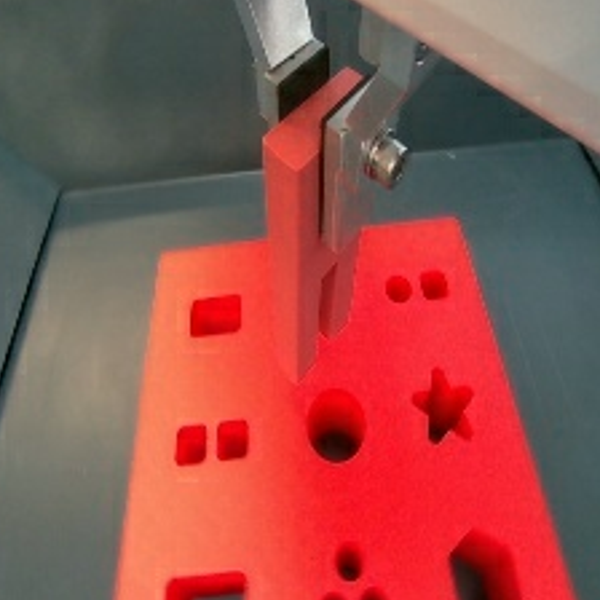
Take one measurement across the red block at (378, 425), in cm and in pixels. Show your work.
True size: about 22.5 cm
Edge pixels: (140, 425), (518, 425)
Size in the image = 518 - 140 = 378 px
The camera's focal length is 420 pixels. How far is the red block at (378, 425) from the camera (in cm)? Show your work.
Depth = focal length * true size / size in the image = 420 * 22.5 / 378 = 25.0 cm
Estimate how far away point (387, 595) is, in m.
0.21
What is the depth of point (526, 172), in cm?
40.5
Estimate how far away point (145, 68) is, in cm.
37.3
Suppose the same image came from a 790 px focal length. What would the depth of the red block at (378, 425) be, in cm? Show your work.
Depth = focal length * true size / size in the image = 790 * 22.5 / 378 = 47.0 cm
